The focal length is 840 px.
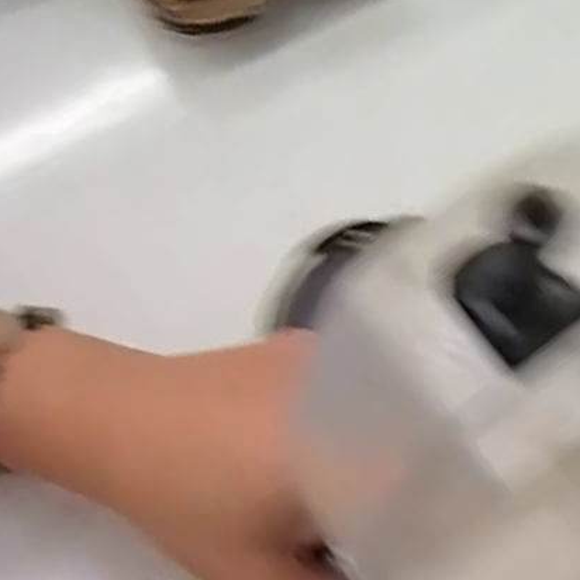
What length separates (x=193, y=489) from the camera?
0.859 feet

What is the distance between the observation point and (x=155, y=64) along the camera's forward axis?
48.6cm

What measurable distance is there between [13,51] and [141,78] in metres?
0.08

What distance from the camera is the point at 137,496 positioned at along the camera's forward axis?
26.5 centimetres

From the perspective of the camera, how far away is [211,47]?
48.5cm

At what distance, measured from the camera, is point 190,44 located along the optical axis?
0.48 metres

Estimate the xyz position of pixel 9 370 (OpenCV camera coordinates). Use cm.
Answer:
(-9.6, 2.8, 27.8)

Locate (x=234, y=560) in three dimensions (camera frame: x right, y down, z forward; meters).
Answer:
(-0.018, 0.083, 0.264)

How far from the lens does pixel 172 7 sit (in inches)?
17.66

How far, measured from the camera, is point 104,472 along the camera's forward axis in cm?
26.7

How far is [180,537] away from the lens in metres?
0.27

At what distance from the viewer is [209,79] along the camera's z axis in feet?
1.61

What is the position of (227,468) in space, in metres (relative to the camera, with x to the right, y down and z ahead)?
(-0.020, 0.054, 0.260)
